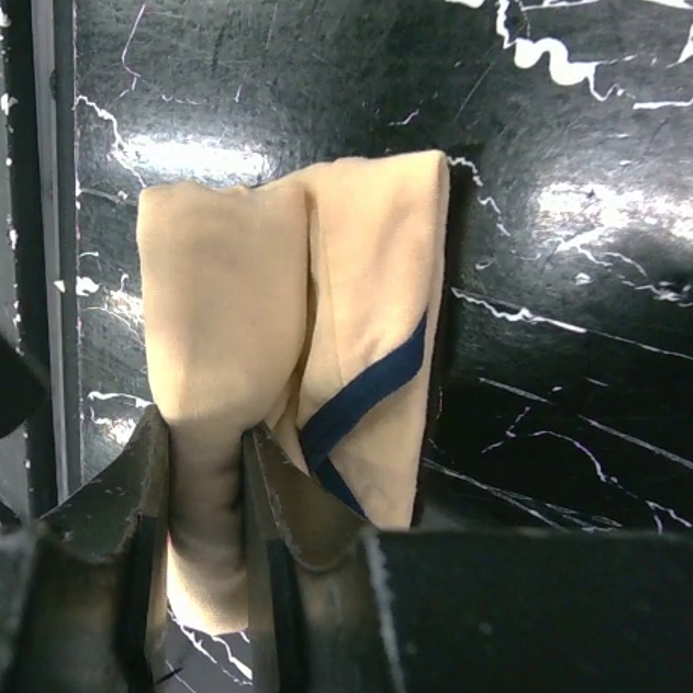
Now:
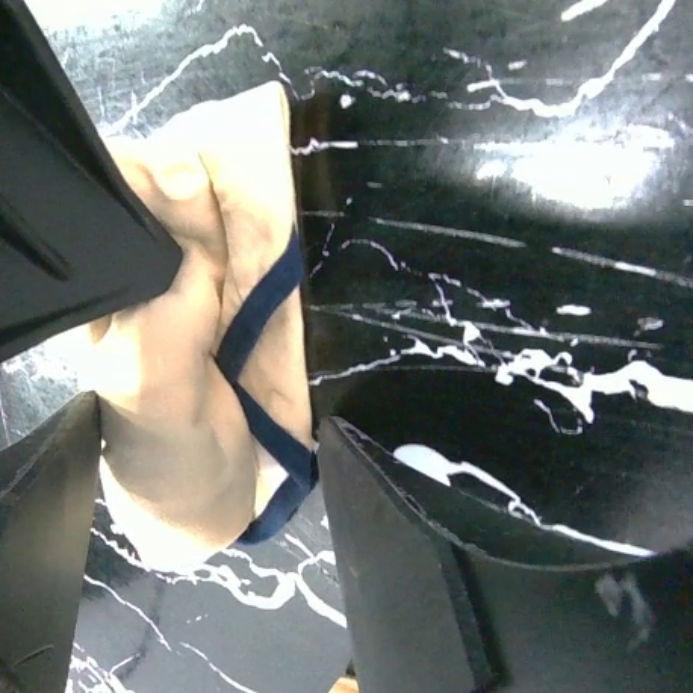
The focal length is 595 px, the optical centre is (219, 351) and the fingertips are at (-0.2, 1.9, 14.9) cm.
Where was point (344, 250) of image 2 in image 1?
[535, 438]
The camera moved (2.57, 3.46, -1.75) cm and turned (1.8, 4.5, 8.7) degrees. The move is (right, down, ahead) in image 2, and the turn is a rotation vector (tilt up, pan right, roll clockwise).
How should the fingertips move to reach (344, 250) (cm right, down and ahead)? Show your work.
In image 1: (535, 438)
Lens distortion: small
Corrected for the turn = (535, 438) rotated by (-1.8, -4.5, -8.7) degrees = (489, 410)
Shift in y = 410 - 250 = 160 px
Pixels from centre = 410 - 351 = 59 px
Depth = (focal length * move down - pixels from centre * move ahead) / shift = (595 * 3.46 - 59 * (-1.75)) / 160 = (2058.7 - (-103.25)) / 160 = 2161.95 / 160 = 13.5 cm
Right of the camera = (x - centre x) * depth / focal length = (344 - 219) * 13.5 / 595 = 2.8 cm
Down from the camera = (y - centre y) * depth / focal length = (250 - 351) * 13.5 / 595 = -2.3 cm
From the fingertips = (right, down, depth) - fingertips = (2.8, -2.3, 13.5) - (-0.2, 1.9, 14.9) = (3.0, -4.2, -1.4) cm
Between the fingers? no
